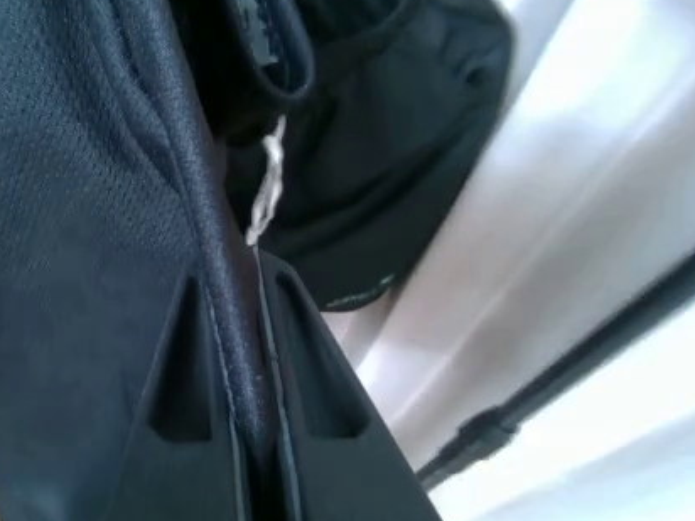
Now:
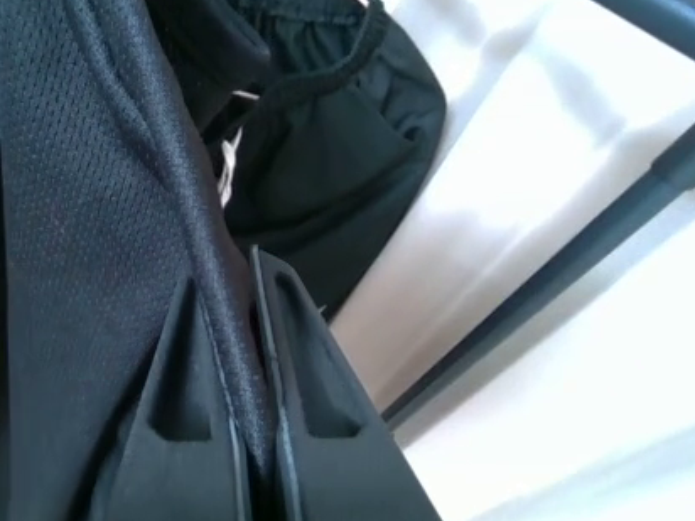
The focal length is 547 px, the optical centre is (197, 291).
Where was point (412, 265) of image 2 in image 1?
[488, 217]
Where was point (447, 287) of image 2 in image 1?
[533, 234]
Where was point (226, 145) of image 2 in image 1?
[269, 139]
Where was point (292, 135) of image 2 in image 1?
[339, 109]
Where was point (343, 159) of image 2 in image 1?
[400, 122]
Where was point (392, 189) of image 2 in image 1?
[458, 142]
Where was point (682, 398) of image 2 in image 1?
out of view
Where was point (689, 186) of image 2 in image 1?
out of view
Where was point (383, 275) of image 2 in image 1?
[455, 232]
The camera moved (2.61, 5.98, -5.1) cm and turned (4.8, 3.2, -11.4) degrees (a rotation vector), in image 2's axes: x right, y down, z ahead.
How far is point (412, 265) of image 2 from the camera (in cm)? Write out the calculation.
Match in image 1: (488, 217)
Lens distortion: small
With the camera's turn undone = (488, 217) rotated by (-4.8, -3.2, 11.4) degrees = (453, 318)
Disparity in y = 318 - 265 = 53 px
Pixels from centre = 318 - 291 = 27 px
Depth = (focal length * move down - pixels from centre * move ahead) / disparity = (547 * 5.98 - 27 * (-5.1)) / 53 = (3271.06 - (-137.7)) / 53 = 3408.76 / 53 = 64.3 cm
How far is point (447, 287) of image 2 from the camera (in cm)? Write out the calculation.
Match in image 1: (533, 234)
Lens distortion: small
With the camera's turn undone = (533, 234) rotated by (-4.8, -3.2, 11.4) degrees = (492, 343)
Disparity in y = 343 - 287 = 56 px
Pixels from centre = 343 - 291 = 52 px
Depth = (focal length * move down - pixels from centre * move ahead) / disparity = (547 * 5.98 - 52 * (-5.1)) / 56 = (3271.06 - (-265.2)) / 56 = 3536.26 / 56 = 63.1 cm
